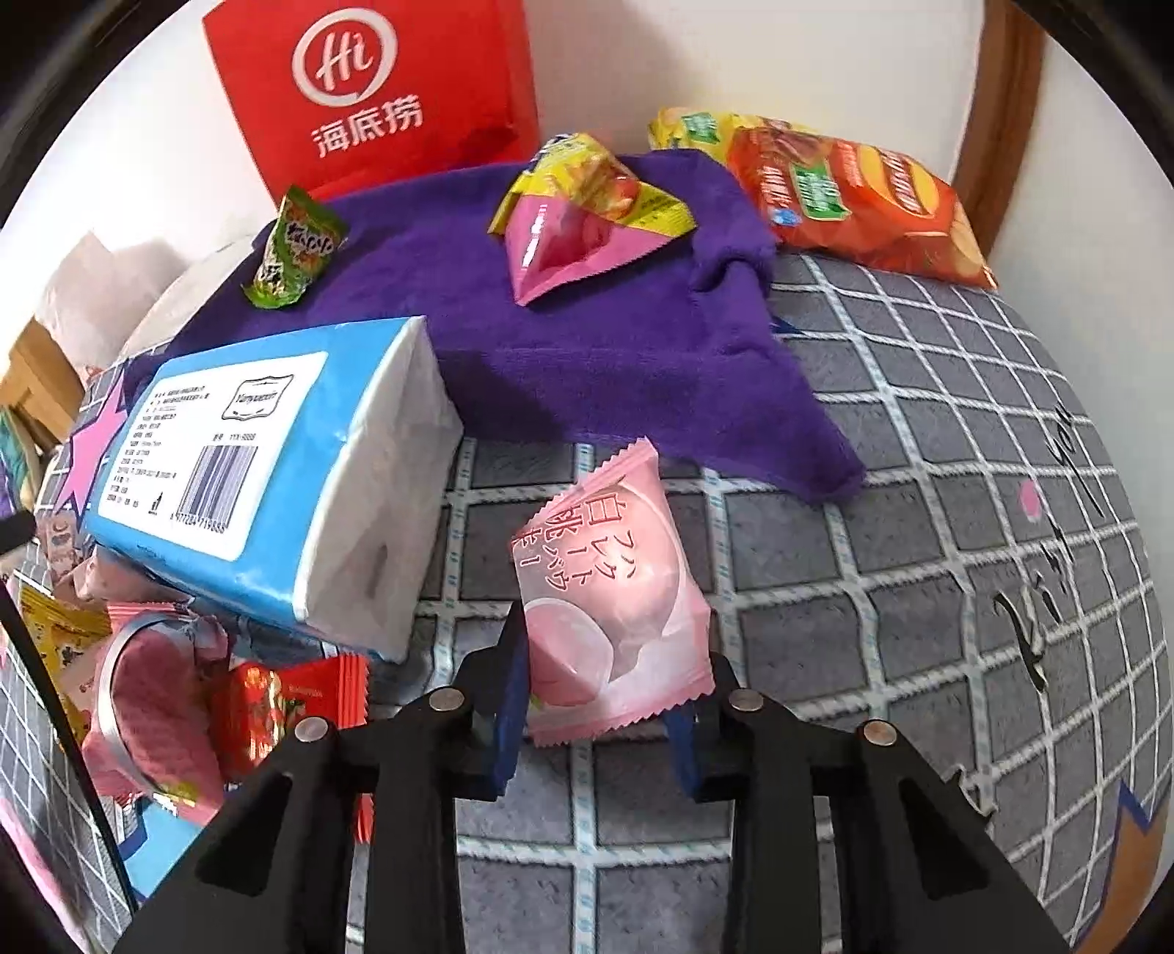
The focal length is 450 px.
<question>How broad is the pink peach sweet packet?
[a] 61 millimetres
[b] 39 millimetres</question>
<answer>b</answer>
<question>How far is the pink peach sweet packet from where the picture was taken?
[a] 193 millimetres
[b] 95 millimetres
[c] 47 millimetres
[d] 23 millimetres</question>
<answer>b</answer>
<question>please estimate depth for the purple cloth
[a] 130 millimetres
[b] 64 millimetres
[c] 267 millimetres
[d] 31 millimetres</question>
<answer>a</answer>
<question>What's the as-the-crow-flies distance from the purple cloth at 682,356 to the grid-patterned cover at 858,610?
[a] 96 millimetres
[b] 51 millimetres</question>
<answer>a</answer>
